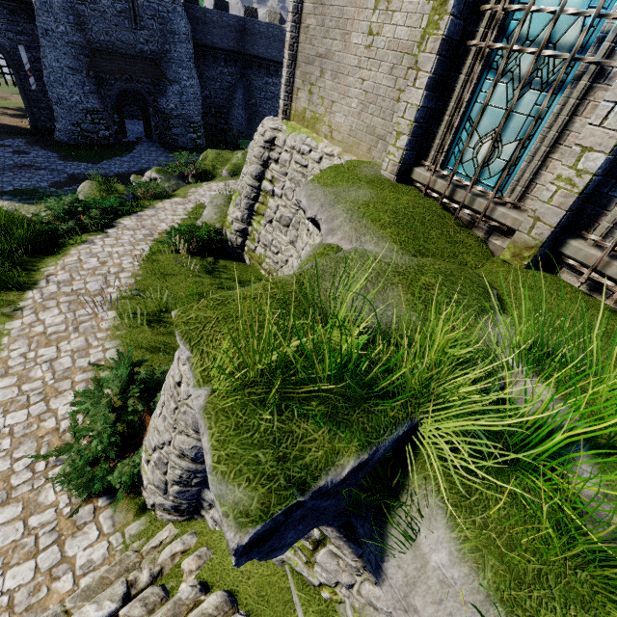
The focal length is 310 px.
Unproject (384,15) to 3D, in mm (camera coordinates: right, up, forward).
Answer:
(1486, 5746, 6059)

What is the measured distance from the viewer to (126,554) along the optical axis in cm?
444

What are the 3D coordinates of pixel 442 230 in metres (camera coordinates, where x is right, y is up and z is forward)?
(2.35, 1.37, 5.43)

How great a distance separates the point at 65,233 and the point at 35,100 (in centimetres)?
2545

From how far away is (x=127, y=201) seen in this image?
574 inches

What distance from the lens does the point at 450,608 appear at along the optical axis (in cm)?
192

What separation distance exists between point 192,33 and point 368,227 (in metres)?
35.1

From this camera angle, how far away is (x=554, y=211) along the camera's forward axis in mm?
4355

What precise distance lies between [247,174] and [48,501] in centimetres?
931

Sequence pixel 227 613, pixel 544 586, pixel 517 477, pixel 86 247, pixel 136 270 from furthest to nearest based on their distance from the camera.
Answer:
pixel 86 247 → pixel 136 270 → pixel 227 613 → pixel 517 477 → pixel 544 586

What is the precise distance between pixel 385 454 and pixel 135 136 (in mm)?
37274

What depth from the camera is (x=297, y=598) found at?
3533mm

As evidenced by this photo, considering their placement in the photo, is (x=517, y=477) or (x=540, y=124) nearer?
(x=517, y=477)

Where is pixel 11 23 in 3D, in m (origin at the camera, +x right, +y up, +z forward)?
(-22.19, 21.25, 23.02)

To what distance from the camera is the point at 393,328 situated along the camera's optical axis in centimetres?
285

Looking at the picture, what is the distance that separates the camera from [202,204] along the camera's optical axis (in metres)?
15.6

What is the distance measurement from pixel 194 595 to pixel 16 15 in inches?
1483

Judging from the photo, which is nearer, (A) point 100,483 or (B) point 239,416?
(B) point 239,416

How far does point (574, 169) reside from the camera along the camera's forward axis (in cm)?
407

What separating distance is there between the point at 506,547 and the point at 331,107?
8.83 m

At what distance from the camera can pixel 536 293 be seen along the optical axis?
439 centimetres

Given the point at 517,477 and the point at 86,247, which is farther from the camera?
the point at 86,247

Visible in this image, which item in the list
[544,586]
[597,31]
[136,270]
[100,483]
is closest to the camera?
[544,586]
